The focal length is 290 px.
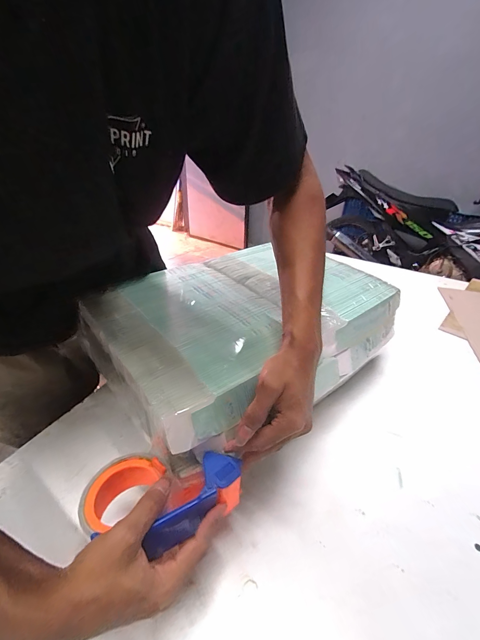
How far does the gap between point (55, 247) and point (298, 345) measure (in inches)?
15.88

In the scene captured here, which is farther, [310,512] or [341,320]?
[341,320]

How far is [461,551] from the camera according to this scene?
34.4 centimetres

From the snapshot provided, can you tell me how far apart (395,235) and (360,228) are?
0.256 m

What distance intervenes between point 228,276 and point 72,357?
0.318 metres

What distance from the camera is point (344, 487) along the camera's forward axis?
0.404 m

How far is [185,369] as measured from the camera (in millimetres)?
332

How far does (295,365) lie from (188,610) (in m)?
0.274

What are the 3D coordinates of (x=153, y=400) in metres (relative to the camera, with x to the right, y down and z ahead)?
(-0.090, 0.084, 0.302)

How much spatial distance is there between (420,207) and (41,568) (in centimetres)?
252.0

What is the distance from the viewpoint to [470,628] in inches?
11.40

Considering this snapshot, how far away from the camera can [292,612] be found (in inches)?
11.78

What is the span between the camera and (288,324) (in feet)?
1.125

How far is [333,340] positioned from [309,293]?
4.88 inches

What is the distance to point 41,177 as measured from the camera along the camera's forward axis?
1.411 feet

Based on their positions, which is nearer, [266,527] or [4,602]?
[4,602]

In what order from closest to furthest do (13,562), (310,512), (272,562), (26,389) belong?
(13,562) → (272,562) → (310,512) → (26,389)

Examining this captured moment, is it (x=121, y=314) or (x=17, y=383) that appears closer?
(x=121, y=314)

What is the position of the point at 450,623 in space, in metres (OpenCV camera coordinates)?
(0.216, 0.310, 0.292)

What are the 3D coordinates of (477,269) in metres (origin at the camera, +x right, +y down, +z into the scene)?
(1.480, -0.315, 1.791)

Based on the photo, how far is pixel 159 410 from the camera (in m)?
0.296

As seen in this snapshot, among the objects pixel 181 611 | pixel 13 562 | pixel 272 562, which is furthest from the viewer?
pixel 272 562

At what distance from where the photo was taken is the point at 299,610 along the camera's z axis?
11.83 inches
